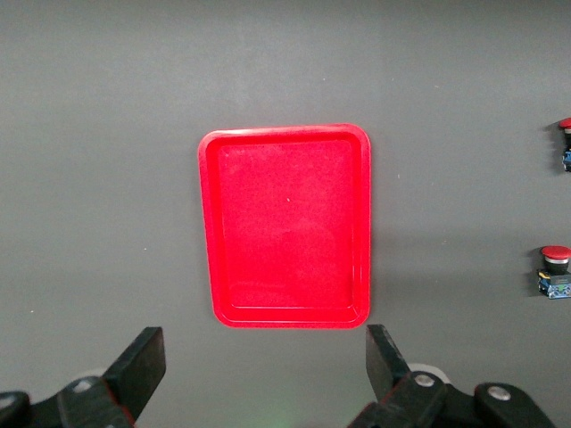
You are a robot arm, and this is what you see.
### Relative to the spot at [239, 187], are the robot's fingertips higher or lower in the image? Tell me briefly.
The robot's fingertips are lower in the image.

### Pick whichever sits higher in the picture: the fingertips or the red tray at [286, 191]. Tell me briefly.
The red tray at [286, 191] is higher in the picture.

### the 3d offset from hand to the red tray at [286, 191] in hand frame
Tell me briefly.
About 0.7 cm right, 7.0 cm up and 40.9 cm forward.

